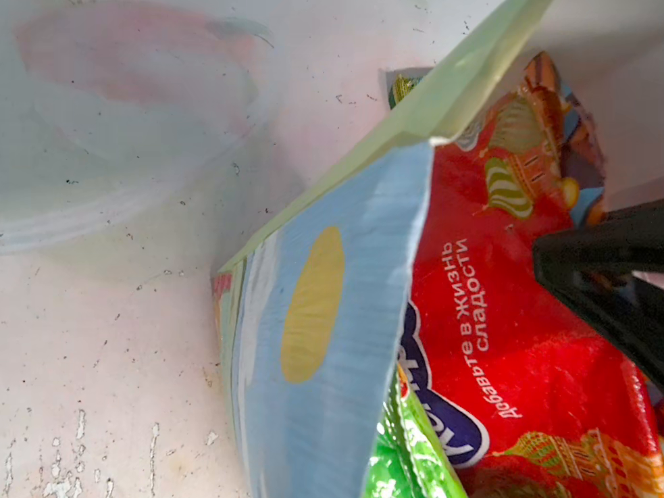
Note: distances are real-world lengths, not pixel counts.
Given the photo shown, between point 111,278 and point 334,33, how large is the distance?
25.7 centimetres

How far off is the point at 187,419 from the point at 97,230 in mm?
134

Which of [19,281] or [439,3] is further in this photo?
[439,3]

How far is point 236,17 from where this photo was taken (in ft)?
1.193

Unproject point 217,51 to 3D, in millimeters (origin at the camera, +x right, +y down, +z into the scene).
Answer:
(-89, -140, 353)

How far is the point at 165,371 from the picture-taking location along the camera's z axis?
0.983 feet

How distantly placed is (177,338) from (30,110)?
0.172 meters

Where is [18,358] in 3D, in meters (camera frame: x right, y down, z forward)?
(-0.195, 0.064, 0.272)

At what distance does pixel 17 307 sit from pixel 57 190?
74mm

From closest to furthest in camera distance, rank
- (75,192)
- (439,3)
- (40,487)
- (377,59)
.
(40,487)
(75,192)
(377,59)
(439,3)

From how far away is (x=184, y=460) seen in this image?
29.4 centimetres

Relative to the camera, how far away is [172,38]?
34.2 cm

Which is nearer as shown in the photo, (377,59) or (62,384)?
(62,384)

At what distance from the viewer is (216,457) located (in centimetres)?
30.1

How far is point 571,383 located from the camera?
0.172 metres

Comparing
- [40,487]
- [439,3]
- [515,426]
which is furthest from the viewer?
[439,3]

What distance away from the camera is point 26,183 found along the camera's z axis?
0.955 ft

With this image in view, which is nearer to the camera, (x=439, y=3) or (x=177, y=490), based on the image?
(x=177, y=490)

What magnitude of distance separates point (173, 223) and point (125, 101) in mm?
88

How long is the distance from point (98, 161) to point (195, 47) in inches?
4.30

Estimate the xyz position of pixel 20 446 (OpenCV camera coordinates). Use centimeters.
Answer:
(-19.0, 11.3, 26.4)

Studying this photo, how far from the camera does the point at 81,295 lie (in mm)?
290

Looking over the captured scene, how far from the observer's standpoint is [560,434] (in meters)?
0.176
